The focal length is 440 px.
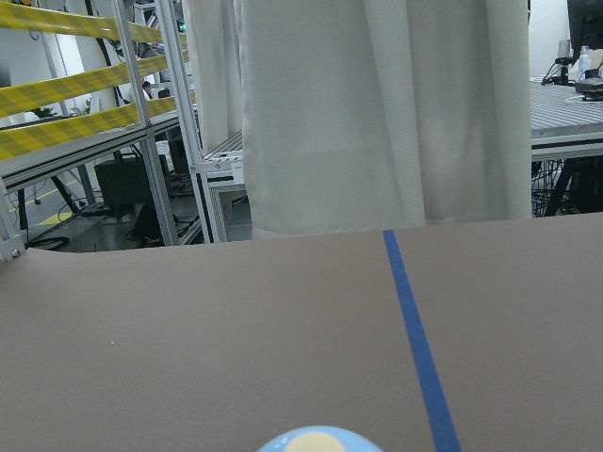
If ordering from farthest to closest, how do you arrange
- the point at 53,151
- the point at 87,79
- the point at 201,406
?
the point at 87,79, the point at 53,151, the point at 201,406

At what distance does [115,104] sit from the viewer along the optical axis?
80.54 inches

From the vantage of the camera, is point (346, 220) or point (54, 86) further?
point (54, 86)

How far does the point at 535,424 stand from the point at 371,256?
19.8 centimetres

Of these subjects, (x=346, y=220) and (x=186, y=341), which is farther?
(x=346, y=220)

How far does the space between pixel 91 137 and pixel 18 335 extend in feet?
5.437

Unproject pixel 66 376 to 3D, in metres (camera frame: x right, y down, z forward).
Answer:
(-0.146, 0.092, 0.270)

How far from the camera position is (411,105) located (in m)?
0.848

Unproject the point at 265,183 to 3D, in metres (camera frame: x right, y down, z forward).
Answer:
(-0.082, -0.102, 0.992)

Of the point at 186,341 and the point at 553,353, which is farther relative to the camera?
the point at 186,341

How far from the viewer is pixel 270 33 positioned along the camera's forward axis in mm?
894

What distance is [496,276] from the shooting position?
317 millimetres

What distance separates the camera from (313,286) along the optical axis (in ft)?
1.110

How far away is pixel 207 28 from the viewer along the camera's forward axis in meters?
1.176

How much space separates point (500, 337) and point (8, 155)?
150.1 cm

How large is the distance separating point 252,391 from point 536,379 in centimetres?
14.5

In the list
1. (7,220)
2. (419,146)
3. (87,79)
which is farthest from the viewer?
(87,79)

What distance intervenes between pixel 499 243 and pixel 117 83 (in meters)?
1.998

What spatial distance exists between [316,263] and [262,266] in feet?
0.156

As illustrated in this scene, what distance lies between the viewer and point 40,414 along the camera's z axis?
0.785 feet

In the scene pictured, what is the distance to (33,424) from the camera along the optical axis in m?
0.233

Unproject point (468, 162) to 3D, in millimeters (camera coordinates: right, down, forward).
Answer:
(362, -142, 947)

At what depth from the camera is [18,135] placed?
1376 millimetres
